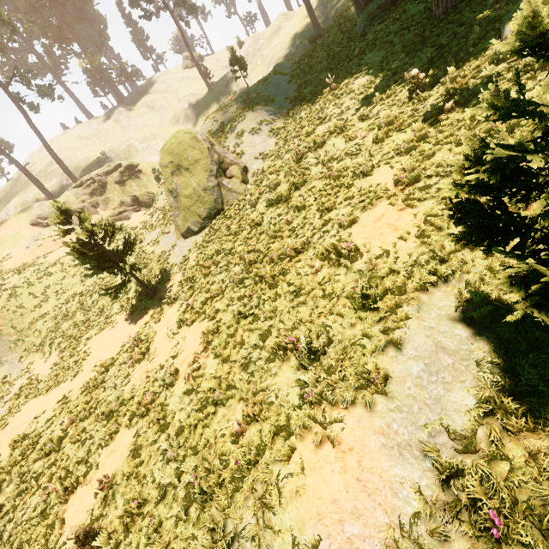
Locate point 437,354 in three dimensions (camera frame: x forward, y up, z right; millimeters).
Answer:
(3818, -1116, 2261)

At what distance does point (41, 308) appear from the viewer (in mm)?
19500

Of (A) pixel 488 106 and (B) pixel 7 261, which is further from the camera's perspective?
(B) pixel 7 261

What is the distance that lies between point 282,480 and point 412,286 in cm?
356

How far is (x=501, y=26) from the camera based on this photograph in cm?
801

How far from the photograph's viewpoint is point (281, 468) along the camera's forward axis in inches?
163

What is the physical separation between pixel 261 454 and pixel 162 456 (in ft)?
9.48

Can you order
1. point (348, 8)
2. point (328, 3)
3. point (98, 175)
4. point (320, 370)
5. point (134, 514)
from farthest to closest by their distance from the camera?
point (98, 175)
point (328, 3)
point (348, 8)
point (134, 514)
point (320, 370)

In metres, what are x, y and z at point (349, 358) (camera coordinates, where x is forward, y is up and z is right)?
(4.50, -1.37, 1.23)

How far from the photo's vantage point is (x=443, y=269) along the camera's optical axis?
457 cm

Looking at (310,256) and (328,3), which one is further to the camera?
(328,3)

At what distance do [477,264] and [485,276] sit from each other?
29cm

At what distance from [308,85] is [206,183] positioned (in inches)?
421

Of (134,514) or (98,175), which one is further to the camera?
(98,175)

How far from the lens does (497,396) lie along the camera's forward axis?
10.8 ft

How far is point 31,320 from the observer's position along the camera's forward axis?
19094 millimetres

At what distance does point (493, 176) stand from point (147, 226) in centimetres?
2367

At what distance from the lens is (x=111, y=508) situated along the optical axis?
6066 mm

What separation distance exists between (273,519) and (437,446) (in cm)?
240

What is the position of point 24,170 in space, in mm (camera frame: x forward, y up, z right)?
(38844, 14748, -35384)

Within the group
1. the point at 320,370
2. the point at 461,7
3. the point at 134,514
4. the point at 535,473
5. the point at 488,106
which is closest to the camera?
the point at 488,106

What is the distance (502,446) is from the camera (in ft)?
10.1

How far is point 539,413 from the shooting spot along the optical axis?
3020 mm
